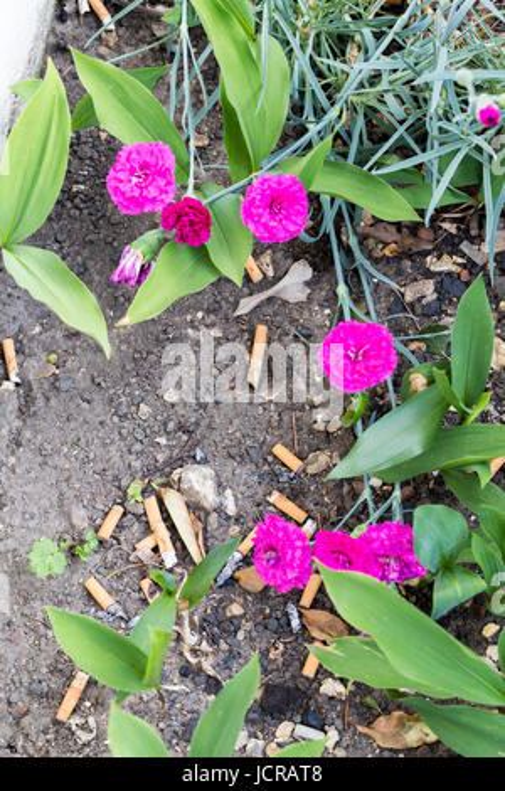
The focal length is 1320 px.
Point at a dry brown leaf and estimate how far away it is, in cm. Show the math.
Pixel: (399, 731)
Opposite edges: (356, 726), (436, 737)
Apparent size = √((436 − 356)² + (737 − 726)²) = 81 px
Real size ≈ 3.6 cm
Depth = focal length × real size ÷ apparent size = 1320 × 3.6 ÷ 81 = 58.7 cm
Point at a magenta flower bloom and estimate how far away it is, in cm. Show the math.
Pixel: (281, 554)
Opposite edges: (266, 514), (293, 586)
Apparent size = √((293 − 266)² + (586 − 514)²) = 77 px
Real size ≈ 3.3 cm
Depth = focal length × real size ÷ apparent size = 1320 × 3.3 ÷ 77 = 56.6 cm
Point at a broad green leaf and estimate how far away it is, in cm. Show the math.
Pixel: (472, 344)
Opposite edges: (467, 406), (478, 276)
Apparent size = √((478 − 467)² + (406 − 276)²) = 130 px
Real size ≈ 5.6 cm
Depth = focal length × real size ÷ apparent size = 1320 × 5.6 ÷ 130 = 56.9 cm
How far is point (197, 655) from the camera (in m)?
0.604
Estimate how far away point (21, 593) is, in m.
0.609
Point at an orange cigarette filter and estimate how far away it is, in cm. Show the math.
Pixel: (258, 355)
Opposite edges: (253, 386), (263, 325)
Apparent size = √((263 − 253)² + (386 − 325)²) = 62 px
Real size ≈ 3.0 cm
Depth = focal length × real size ÷ apparent size = 1320 × 3.0 ÷ 62 = 63.9 cm
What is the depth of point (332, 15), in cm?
62.3
